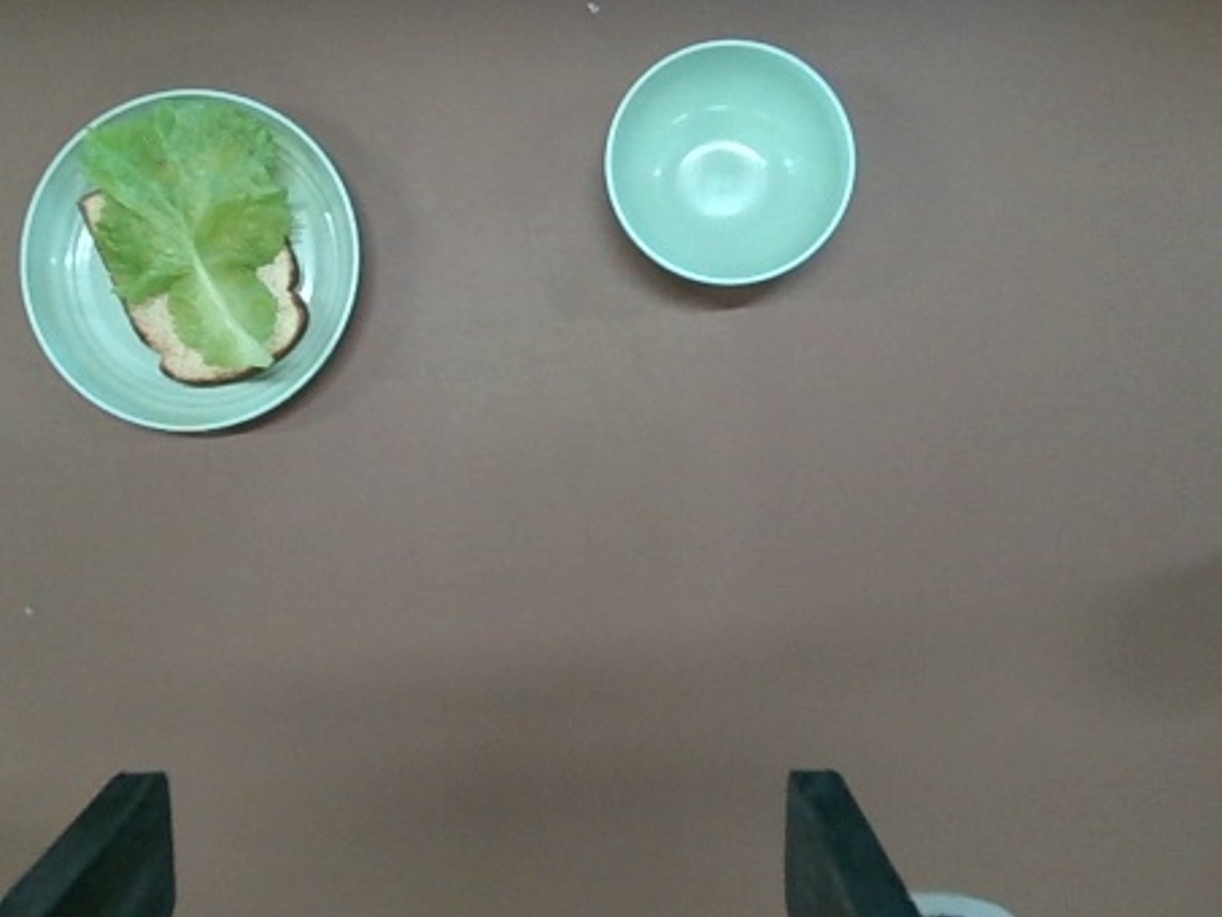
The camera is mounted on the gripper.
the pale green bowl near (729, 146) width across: 0.135 m
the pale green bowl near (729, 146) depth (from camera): 0.606 m
